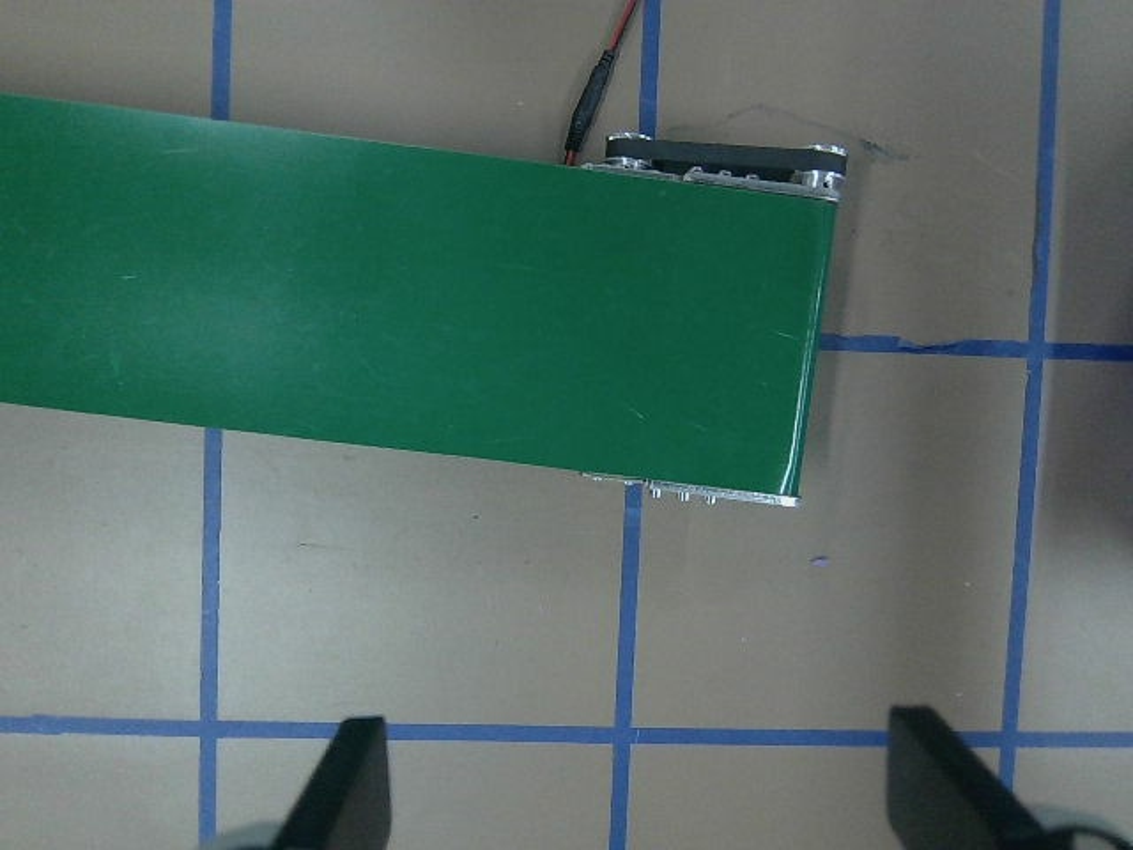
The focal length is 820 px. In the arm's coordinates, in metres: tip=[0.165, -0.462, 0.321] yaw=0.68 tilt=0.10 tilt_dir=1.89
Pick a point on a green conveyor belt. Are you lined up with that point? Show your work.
Green conveyor belt: pixel (409, 301)
Spot straight below the gripper: (574, 521)
Offset right in the picture ≈ -0.083 m
Offset up in the picture ≈ 0.120 m
Picture right, in the arm's axes = (cos(yaw), sin(yaw)) = (cos(0.68), sin(0.68)) = (0.778, 0.629)
Picture up, in the arm's axes = (-sin(yaw), cos(yaw)) = (-0.629, 0.778)
Move = offset right * picture right + offset up * picture up = -0.083 * (0.778, 0.629) + 0.120 * (-0.629, 0.778) = (-0.140, 0.041) m
Goal = tip + move = (0.165, -0.462) + (-0.140, 0.041) = (0.025, -0.421) m
Length of the move = sqrt((-0.140)^2 + 0.041^2) = 0.146 m
Lined up (within 0.02 m)? 0.146 >= 0.02, so no
